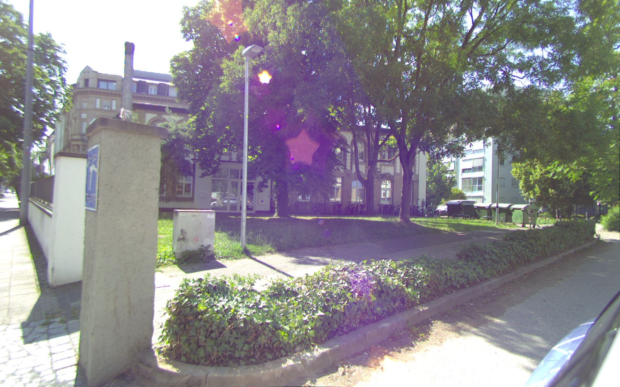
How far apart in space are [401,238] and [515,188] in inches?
1989

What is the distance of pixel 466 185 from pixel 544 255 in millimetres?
51716

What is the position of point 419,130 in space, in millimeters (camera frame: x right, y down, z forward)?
(4262, -2147, 12054)

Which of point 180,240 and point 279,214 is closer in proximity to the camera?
point 180,240

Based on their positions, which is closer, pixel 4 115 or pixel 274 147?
pixel 274 147

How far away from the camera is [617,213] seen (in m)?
20.2

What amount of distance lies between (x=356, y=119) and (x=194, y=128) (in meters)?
13.2

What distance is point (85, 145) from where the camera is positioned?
4706 centimetres

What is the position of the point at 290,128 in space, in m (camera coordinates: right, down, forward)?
(-0.54, -2.07, 11.19)

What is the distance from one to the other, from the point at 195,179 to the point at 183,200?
2045 millimetres

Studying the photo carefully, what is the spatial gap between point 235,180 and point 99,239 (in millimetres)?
16494

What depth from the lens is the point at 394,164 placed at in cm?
2969

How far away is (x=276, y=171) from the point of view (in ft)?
44.5

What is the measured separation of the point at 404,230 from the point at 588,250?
583cm

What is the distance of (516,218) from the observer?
68.8 feet

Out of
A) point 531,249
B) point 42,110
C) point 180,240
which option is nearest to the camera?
point 180,240

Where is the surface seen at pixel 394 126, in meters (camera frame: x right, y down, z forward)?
(3.83, -2.61, 13.84)

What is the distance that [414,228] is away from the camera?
535 inches

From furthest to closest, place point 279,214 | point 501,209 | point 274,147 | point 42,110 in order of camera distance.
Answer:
1. point 42,110
2. point 501,209
3. point 279,214
4. point 274,147

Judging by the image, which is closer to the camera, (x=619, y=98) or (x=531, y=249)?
(x=531, y=249)

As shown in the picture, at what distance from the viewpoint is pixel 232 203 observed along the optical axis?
2595cm

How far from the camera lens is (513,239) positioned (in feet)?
26.3

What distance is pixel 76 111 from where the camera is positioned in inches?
1888
